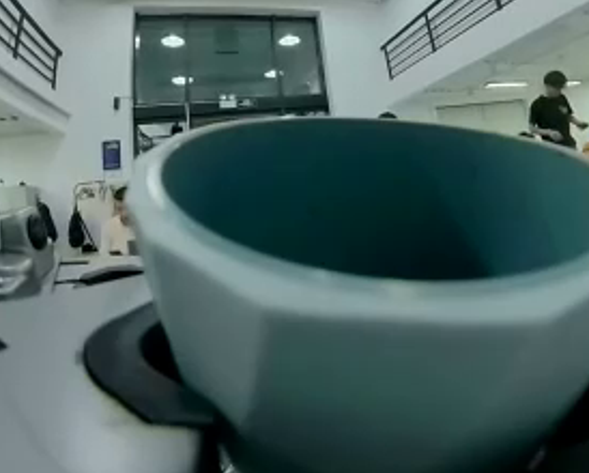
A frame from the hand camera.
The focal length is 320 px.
ok so the surface at column 411, row 41 and the surface at column 304, row 18, which one is further away from the camera in this shot
When the surface at column 411, row 41 and the surface at column 304, row 18 are compared by camera distance, the farther is the surface at column 304, row 18.
Tell me the distance between the camera and the surface at column 155, row 99. Give it in feet.
As far as I can tell, the surface at column 155, row 99 is 18.0 feet from the camera.
How far away from the viewer does the surface at column 157, row 7 sit? Give it in feet.
From the lens, the surface at column 157, row 7 is about 16.1 feet away.
Camera-to-surface at column 110, row 102 range? Give it in feet.
In camera coordinates, the surface at column 110, row 102 has a depth of 16.7 feet.
Estimate depth: the surface at column 222, row 50. Give it in feet.
The range from the camera to the surface at column 222, row 50 is 18.0 feet.
